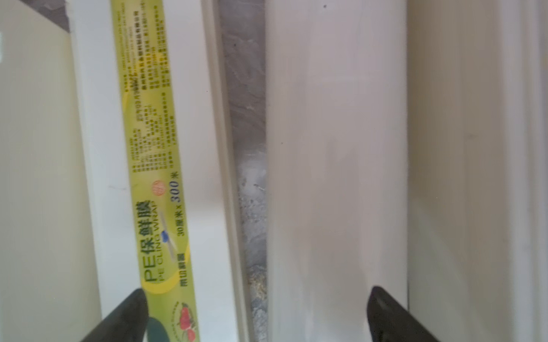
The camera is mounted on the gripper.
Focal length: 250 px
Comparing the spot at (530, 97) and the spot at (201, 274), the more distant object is the spot at (201, 274).
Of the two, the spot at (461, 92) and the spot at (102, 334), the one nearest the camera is the spot at (102, 334).
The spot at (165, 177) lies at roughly 5 inches from the camera.
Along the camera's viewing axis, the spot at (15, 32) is 5 inches out.
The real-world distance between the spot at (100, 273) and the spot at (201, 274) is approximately 2 inches.
